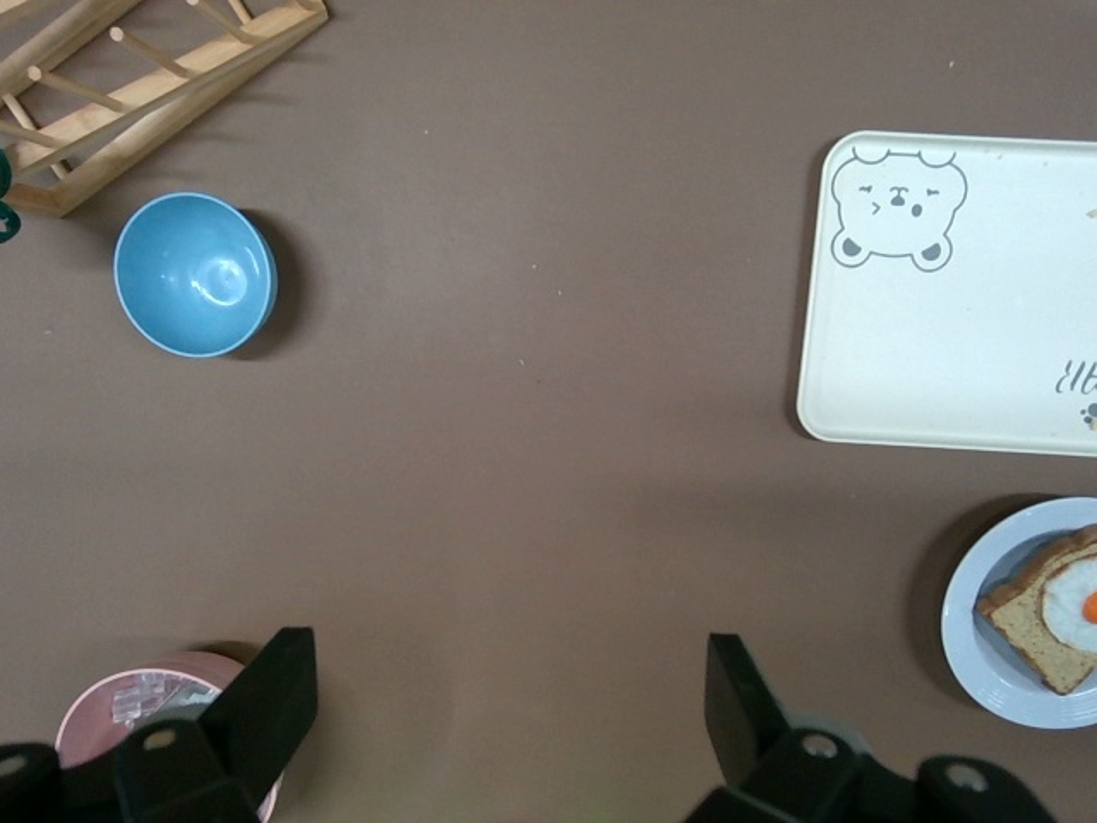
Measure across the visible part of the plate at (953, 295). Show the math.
Physical size ~ 26.9 cm
Edges: (945, 446), (962, 136)
Apparent size = sqrt((962 - 945)**2 + (446 - 136)**2) = 310 px
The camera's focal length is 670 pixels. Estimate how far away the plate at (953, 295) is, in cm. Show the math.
Distance from the camera = focal length * physical size / apparent size = 670 * 26.9 / 310 = 58.1 cm
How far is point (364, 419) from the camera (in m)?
0.62
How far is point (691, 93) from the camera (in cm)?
56.6
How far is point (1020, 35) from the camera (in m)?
0.55
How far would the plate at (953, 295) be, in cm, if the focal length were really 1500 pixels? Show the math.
Distance from the camera = focal length * physical size / apparent size = 1500 * 26.9 / 310 = 130.2 cm
